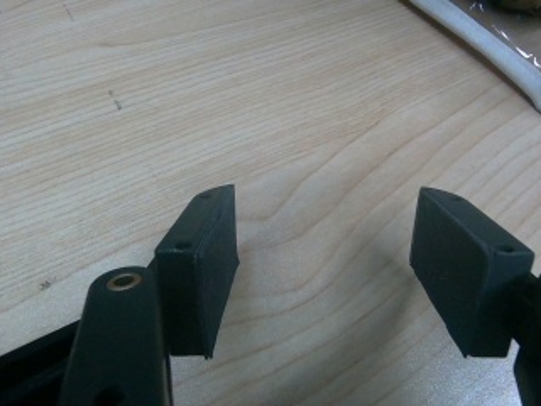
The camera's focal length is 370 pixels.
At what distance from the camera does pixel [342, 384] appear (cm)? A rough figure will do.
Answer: About 9 centimeters
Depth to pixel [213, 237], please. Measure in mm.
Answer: About 81 millimeters
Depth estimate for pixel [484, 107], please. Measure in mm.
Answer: About 143 millimeters
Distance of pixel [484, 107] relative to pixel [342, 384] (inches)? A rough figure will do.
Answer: About 5 inches
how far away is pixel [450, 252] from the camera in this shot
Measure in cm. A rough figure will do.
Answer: About 7 centimeters
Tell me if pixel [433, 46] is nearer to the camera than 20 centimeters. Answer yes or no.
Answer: Yes
